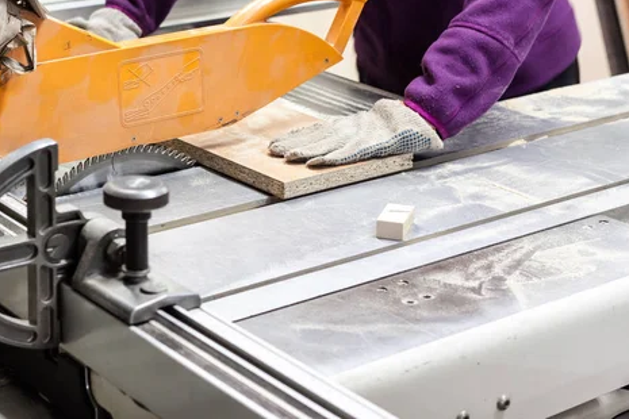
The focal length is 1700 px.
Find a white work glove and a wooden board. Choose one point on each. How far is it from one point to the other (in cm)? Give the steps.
White work glove: pixel (359, 137), depth: about 193.6 cm
Wooden board: pixel (268, 168), depth: about 190.5 cm
Gap in the image plane: about 10.9 cm
Depth gap = 193.6 - 190.5 = 3.1 cm
Distance = sqrt(gap in the image plane^2 + depth gap^2) = sqrt(10.9^2 + 3.1^2) = 11.3 cm
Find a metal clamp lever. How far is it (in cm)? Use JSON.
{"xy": [14, 253], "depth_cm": 153.4}
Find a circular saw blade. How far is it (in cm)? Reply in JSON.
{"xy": [121, 166], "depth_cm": 196.4}
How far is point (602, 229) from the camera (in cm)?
178.5
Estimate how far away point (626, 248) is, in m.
1.743
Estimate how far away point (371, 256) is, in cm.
172.6
